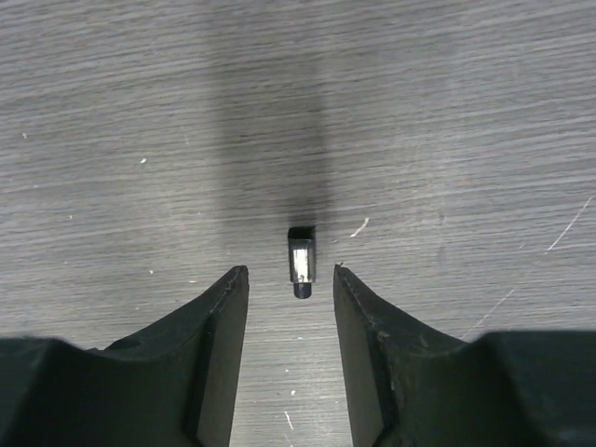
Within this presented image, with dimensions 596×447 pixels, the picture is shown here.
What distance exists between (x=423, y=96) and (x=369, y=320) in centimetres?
9.9

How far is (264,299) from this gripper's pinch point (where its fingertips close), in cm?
4.5

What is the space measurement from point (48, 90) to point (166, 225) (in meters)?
0.074

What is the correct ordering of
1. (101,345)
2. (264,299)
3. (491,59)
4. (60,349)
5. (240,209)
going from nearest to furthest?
(60,349) → (491,59) → (240,209) → (264,299) → (101,345)

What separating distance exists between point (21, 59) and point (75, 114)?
27mm

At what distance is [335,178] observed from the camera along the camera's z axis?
0.159m

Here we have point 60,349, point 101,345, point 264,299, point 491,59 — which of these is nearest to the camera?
point 60,349

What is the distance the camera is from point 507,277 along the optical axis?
0.174m

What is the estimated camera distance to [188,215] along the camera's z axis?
171 mm

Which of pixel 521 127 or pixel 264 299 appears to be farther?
pixel 264 299

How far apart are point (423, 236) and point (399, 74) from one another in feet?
0.234

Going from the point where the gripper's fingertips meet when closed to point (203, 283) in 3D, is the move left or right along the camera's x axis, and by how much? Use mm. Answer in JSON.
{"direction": "left", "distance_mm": 44}

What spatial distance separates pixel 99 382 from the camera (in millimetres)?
43

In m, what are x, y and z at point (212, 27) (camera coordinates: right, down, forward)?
(-0.030, -0.076, 0.138)

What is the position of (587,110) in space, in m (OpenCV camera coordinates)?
(0.115, -0.046, 0.142)

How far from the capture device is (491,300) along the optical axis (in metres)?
0.180

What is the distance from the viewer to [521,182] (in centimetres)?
15.5

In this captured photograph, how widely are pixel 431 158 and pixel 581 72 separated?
61 mm

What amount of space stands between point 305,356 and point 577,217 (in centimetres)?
14.7

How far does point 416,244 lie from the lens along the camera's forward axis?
0.558 feet

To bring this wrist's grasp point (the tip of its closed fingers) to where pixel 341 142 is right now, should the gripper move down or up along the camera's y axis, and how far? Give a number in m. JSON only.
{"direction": "up", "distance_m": 0.053}

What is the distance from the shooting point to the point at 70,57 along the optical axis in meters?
0.145

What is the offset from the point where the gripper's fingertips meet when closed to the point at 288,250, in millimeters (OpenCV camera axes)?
(0, -7, 26)

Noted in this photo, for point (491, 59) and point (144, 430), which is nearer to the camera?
point (144, 430)

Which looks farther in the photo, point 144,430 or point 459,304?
point 459,304

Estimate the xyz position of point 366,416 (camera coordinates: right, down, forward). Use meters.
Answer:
(0.016, 0.041, 0.078)

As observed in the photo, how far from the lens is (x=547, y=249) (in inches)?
6.56
